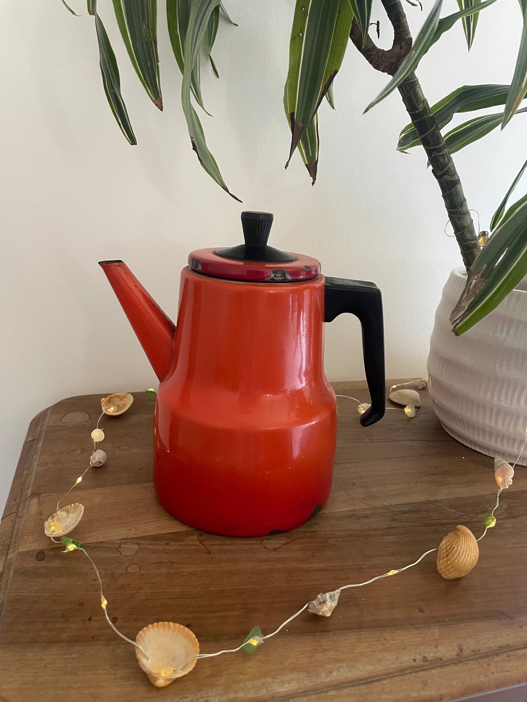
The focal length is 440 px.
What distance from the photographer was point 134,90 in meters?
0.53

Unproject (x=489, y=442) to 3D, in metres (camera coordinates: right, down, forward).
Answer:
(0.26, 0.11, 0.51)

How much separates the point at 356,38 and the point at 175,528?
465 millimetres

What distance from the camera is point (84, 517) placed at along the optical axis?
39 cm

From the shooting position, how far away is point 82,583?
32 centimetres

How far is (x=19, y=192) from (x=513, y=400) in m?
0.62

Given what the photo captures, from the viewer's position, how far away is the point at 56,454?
0.48m

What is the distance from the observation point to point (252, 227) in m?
0.36

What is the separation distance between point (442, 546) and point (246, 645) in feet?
0.57

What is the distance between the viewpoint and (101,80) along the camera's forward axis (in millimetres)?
521

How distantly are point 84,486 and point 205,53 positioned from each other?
0.51 m

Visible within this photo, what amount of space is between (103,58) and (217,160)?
0.20 meters

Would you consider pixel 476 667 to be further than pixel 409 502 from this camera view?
No

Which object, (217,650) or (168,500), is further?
(168,500)

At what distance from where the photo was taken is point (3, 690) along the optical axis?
0.80 ft

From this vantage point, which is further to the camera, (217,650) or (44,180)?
(44,180)

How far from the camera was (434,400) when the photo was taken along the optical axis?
562 mm

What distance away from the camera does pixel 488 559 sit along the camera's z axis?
0.37 meters

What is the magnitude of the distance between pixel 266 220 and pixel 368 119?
361mm

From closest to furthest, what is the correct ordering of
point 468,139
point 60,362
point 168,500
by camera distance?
point 168,500 < point 468,139 < point 60,362

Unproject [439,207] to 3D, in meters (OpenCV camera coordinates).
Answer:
(0.28, -0.23, 0.69)

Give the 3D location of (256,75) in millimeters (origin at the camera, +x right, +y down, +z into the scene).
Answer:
(-9, -353, 561)

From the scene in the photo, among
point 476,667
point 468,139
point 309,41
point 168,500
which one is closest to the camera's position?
point 476,667
